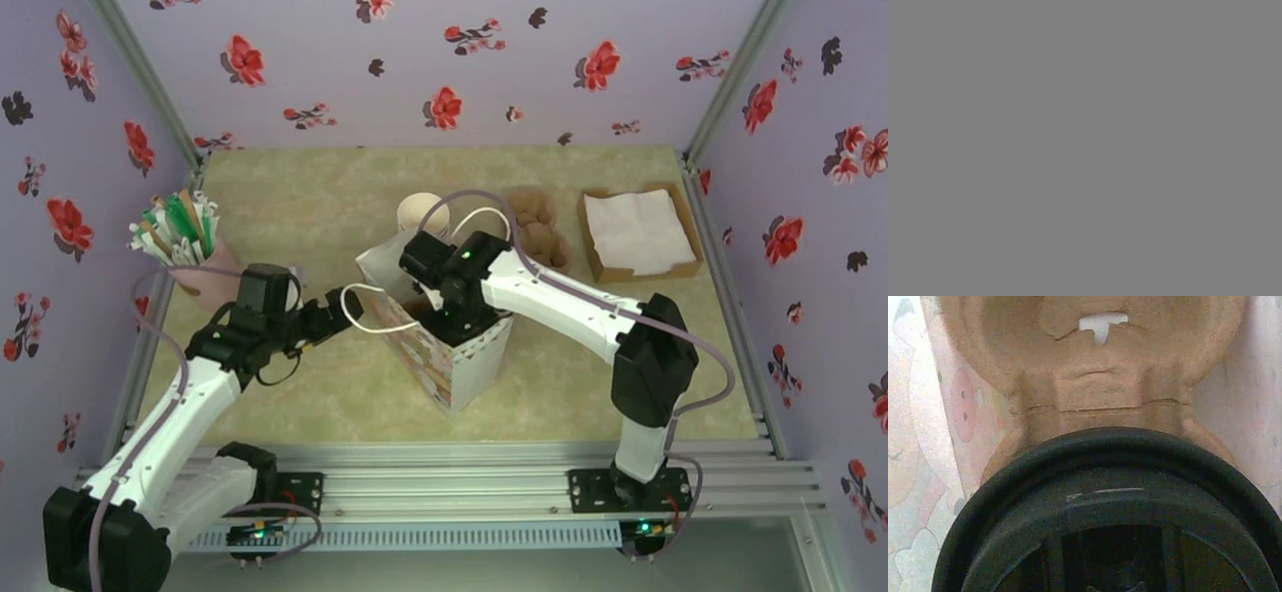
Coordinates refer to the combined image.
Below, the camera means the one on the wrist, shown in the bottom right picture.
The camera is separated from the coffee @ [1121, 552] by 3.2 inches.
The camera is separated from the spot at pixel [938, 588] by 3.7 inches.
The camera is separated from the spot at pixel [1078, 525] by 2.9 inches.
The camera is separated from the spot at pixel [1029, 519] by 2.9 inches.
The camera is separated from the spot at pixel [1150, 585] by 3.1 inches.
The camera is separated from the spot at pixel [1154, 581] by 3.1 inches.
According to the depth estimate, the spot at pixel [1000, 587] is 3.1 inches from the camera.
